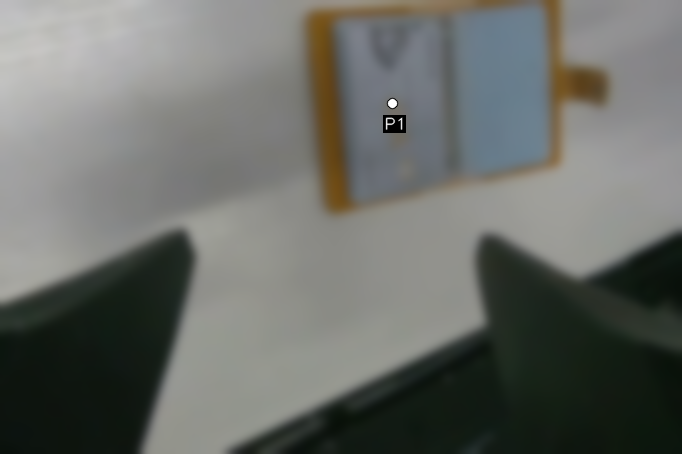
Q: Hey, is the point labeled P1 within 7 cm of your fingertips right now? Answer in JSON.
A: {"answer": false}
